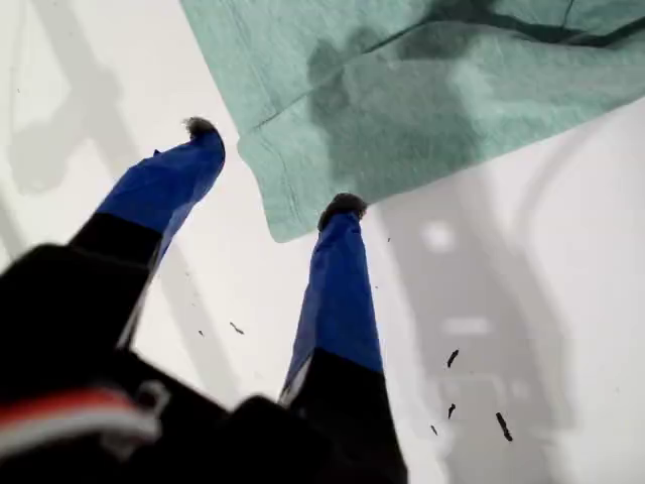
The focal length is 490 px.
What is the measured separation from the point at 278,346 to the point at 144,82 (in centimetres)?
17.2

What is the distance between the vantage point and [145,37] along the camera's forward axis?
26.7 cm

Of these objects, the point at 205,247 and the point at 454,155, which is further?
the point at 205,247

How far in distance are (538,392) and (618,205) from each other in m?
0.092

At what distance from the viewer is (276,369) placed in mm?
313

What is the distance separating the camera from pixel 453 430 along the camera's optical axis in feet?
0.853

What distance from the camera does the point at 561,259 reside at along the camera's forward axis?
202 mm

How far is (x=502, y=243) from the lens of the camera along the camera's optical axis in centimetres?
21.2

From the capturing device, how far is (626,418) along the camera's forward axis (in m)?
0.211

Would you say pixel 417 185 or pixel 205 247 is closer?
pixel 417 185

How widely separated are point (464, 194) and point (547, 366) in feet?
0.281

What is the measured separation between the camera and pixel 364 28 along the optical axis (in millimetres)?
209

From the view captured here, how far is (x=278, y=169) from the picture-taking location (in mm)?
255

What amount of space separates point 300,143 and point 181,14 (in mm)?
90

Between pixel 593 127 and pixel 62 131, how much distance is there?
0.995 ft

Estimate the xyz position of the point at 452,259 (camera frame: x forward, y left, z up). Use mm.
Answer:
(224, -60, -8)

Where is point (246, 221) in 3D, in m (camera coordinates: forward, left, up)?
(0.279, 0.041, 0.012)

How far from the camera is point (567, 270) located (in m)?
0.203

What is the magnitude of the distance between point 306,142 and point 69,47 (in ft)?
0.540

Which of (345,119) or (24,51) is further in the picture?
(24,51)

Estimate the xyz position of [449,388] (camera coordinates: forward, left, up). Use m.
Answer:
(0.251, -0.066, -0.074)
